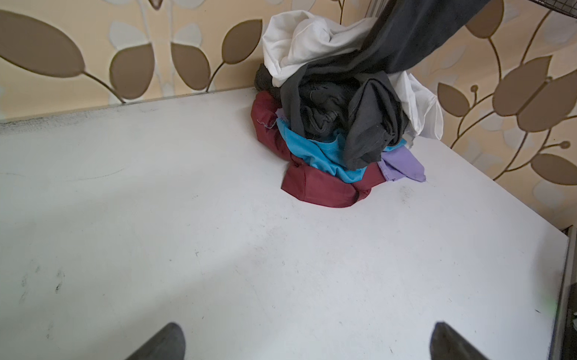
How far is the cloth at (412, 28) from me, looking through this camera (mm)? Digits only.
318
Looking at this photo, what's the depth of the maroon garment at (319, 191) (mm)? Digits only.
408
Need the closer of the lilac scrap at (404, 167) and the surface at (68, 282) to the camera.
surface at (68, 282)
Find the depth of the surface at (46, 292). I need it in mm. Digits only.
255
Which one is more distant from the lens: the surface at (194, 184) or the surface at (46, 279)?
surface at (194, 184)
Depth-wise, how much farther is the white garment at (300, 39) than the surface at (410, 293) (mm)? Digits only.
64
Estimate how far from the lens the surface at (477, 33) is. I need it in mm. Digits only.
589
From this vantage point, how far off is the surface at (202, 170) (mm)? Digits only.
404
